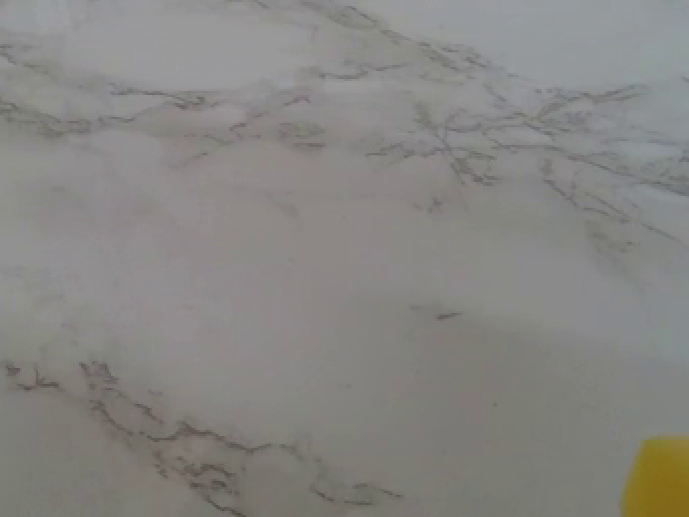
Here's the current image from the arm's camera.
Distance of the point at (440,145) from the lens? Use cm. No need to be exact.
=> roughly 24 cm
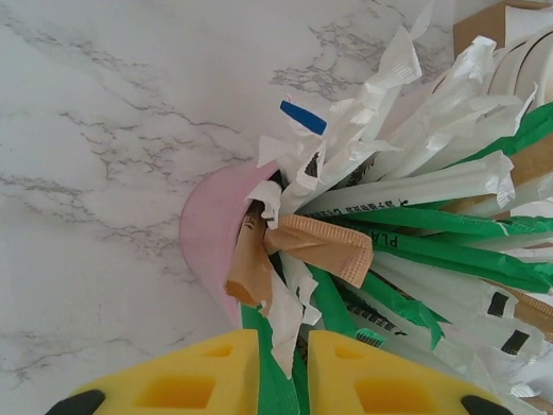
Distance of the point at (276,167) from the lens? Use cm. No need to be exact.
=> roughly 12 cm
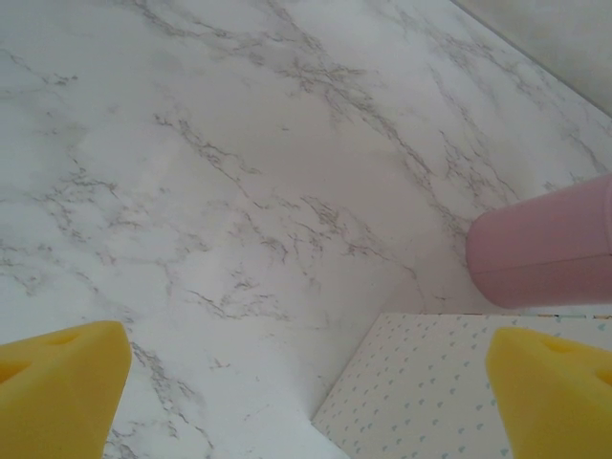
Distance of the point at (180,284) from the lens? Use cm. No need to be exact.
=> roughly 28 cm
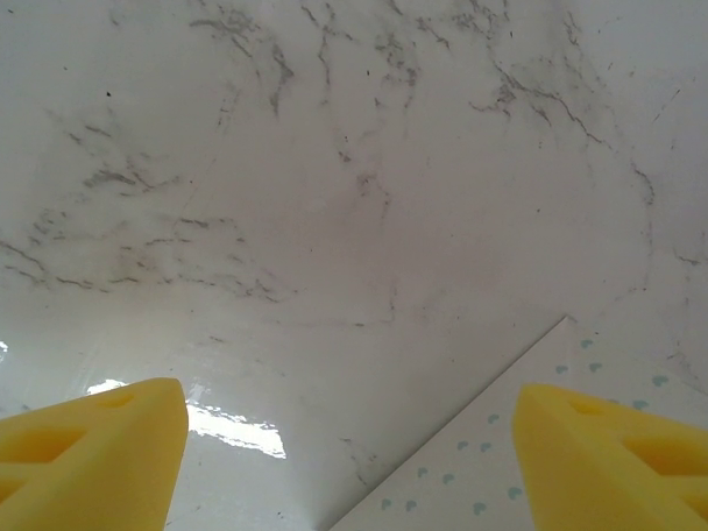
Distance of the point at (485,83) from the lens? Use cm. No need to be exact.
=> roughly 12 cm
